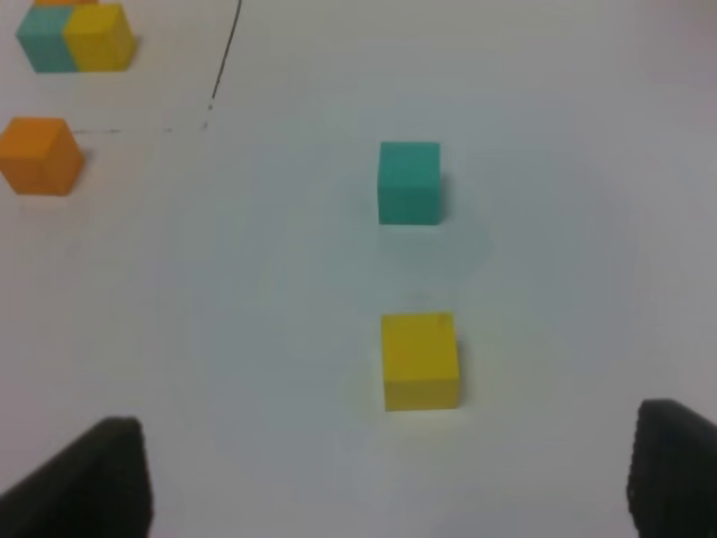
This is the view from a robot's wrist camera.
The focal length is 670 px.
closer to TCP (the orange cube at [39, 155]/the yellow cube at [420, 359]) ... yellow cube
